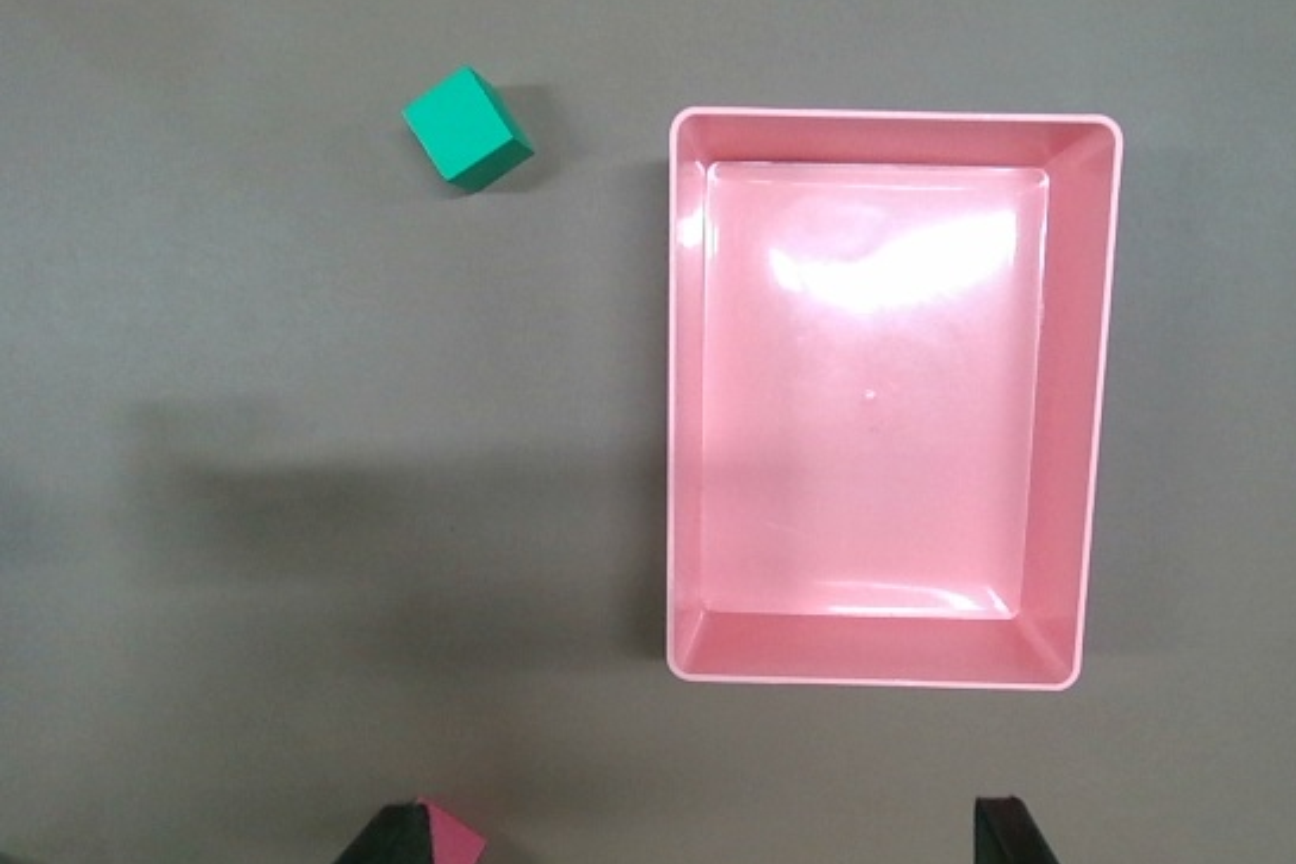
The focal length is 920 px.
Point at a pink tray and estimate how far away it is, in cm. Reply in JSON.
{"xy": [1090, 404], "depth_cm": 51.0}
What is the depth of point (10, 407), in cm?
62.7
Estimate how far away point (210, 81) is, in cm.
58.5
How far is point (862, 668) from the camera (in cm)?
54.9
